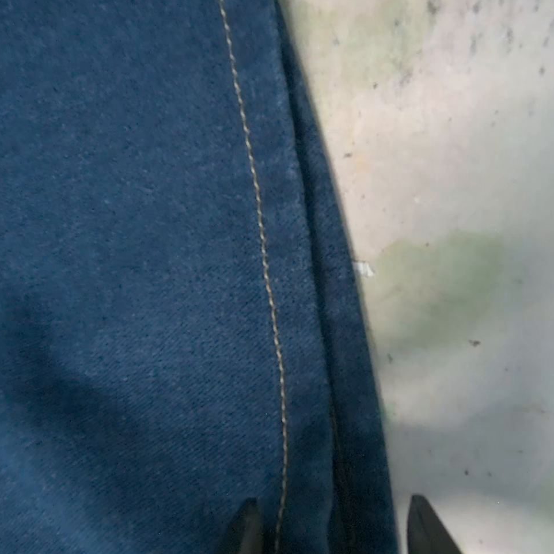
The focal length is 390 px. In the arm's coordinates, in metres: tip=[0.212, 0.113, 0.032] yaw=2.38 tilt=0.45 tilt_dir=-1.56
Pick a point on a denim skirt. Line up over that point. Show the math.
Denim skirt: at (53, 353)
Spot straight below the gripper: (348, 463)
Gap right in the image ≈ -0.087 m
Gap up in the image ≈ 0.030 m
Image right, in the arm's axes = (cos(yaw), sin(yaw)) = (cos(2.38), sin(2.38)) = (-0.724, 0.690)
Image up, in the arm's axes = (-sin(yaw), cos(yaw)) = (-0.690, -0.724)
Move = gap right · image right + gap up · image up = -0.087 · (-0.724, 0.690) + 0.030 · (-0.690, -0.724) = (0.042, -0.082) m
New position = tip + move = (0.212, 0.113) + (0.042, -0.082) = (0.254, 0.031) m
Distance to move = √(0.042² + (-0.082)²) = 0.092 m
Already lined up (within 0.02 m)? 0.092 ≥ 0.02, so no
